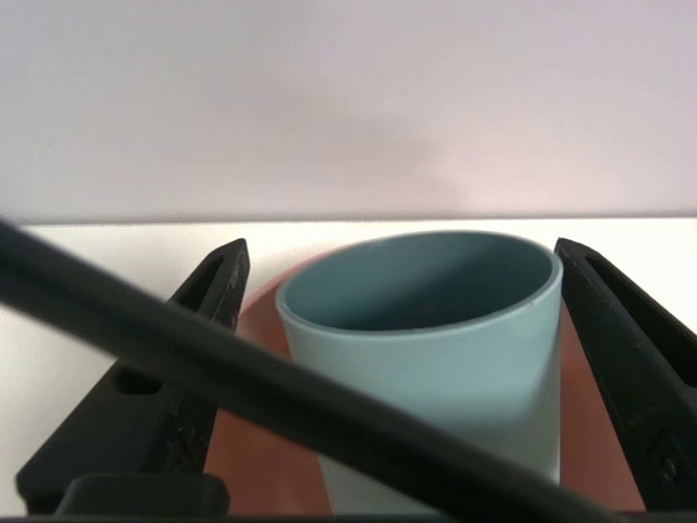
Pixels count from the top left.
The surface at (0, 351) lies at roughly 238 millimeters from the camera.
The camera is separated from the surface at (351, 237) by 259 millimeters.
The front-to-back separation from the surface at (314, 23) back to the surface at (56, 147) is 58 millimeters.
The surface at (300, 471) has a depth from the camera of 196 millimeters.
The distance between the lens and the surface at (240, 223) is 268 millimeters.
